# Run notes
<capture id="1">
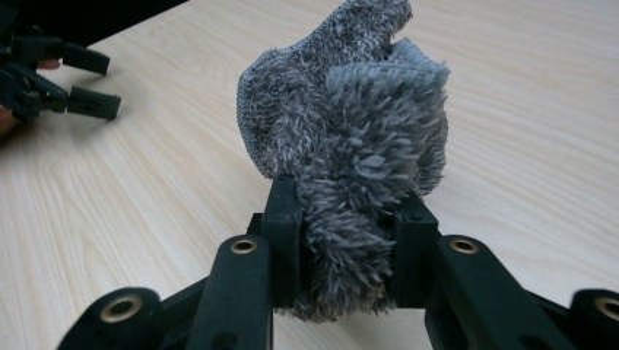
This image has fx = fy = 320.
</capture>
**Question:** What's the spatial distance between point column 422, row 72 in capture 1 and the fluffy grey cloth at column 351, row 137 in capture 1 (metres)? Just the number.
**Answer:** 0.025

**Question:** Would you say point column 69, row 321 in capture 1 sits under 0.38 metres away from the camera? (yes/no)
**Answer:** yes

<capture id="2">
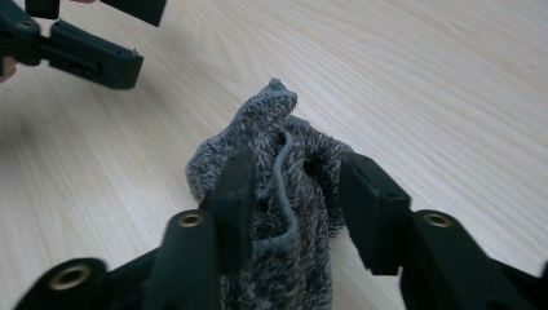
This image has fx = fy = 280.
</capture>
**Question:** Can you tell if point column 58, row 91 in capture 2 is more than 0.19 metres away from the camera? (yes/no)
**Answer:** yes

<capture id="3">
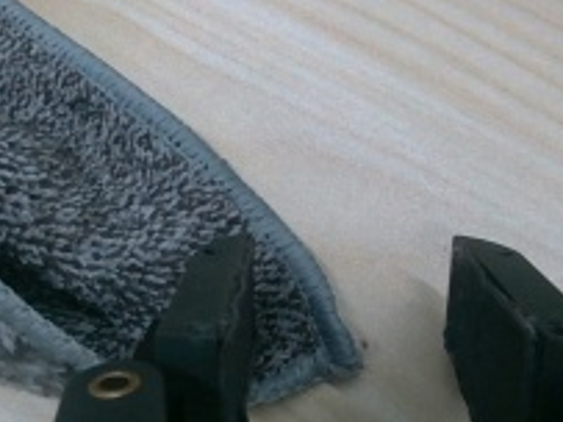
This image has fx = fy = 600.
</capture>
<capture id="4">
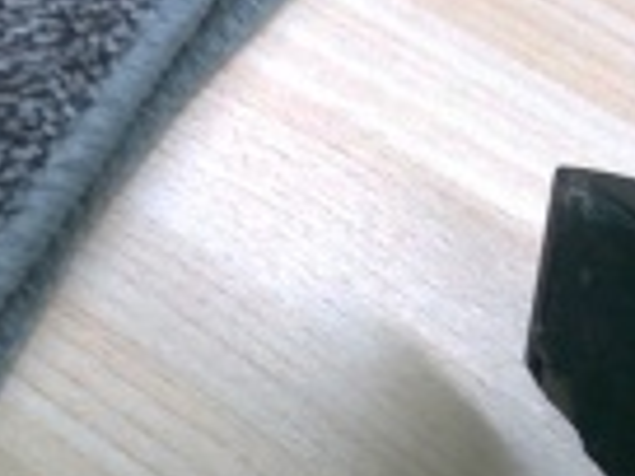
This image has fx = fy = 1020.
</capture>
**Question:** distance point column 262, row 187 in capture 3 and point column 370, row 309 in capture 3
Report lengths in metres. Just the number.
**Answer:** 0.032

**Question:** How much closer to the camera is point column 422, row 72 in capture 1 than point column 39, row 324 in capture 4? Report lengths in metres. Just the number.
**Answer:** 0.024

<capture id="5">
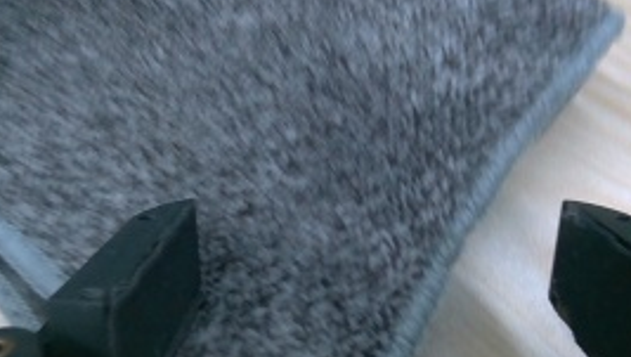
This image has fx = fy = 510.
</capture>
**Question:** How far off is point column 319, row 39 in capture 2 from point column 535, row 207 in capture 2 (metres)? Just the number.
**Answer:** 0.211

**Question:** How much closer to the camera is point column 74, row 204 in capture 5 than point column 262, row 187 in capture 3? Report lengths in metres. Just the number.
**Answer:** 0.025

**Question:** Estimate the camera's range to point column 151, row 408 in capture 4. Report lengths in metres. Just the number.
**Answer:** 0.107

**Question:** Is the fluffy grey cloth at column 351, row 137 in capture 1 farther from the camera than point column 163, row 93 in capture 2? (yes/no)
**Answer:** no

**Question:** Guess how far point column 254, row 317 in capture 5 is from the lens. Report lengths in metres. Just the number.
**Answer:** 0.085

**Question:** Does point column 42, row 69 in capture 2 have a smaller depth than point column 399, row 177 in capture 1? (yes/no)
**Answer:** no

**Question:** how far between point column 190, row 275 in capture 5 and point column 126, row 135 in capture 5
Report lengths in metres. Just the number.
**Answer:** 0.036

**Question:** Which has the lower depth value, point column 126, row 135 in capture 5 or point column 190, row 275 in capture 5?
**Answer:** point column 190, row 275 in capture 5

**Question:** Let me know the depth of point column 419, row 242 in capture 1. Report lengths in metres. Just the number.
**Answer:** 0.075

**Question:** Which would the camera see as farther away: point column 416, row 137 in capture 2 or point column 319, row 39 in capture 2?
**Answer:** point column 319, row 39 in capture 2

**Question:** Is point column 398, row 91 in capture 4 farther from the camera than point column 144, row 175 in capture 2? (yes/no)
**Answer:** no

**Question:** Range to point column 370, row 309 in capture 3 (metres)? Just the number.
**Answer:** 0.113

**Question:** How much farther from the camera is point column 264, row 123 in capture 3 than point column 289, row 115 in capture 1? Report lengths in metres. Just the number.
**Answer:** 0.023

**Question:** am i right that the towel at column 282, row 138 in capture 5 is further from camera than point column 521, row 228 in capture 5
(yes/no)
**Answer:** no

